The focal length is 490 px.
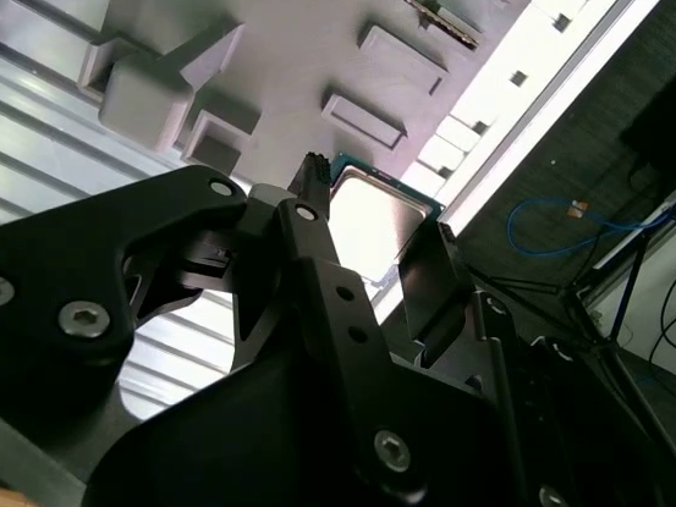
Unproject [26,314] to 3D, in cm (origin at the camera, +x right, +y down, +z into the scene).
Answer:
(-4.1, 0.8, 6.3)

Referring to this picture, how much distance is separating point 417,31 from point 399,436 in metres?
0.281

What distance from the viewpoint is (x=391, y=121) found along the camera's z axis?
0.326 m

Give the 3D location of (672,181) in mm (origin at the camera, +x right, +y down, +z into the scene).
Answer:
(759, -164, 1080)

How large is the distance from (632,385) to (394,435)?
1234mm

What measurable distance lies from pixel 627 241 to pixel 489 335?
1180mm

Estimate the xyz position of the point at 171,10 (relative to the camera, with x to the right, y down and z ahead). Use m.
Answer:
(-0.102, -0.149, 0.291)

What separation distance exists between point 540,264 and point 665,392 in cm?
72.8

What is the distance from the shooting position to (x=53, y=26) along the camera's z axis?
0.303 meters

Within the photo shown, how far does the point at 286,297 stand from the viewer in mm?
95

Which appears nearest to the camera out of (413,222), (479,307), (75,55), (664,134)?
(479,307)

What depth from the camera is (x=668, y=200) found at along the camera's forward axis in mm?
1030

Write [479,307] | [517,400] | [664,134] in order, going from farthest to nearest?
[664,134], [479,307], [517,400]

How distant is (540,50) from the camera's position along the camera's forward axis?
30.6 cm

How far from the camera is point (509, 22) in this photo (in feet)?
0.955

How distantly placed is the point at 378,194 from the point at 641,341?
1547 millimetres

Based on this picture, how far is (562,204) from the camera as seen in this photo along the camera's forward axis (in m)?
1.309

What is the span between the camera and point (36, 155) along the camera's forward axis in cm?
35.2

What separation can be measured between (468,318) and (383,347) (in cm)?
4.7

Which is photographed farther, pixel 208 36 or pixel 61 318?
pixel 208 36

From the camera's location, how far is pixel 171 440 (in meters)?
0.061

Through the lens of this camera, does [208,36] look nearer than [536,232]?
Yes

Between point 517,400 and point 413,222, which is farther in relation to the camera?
point 413,222
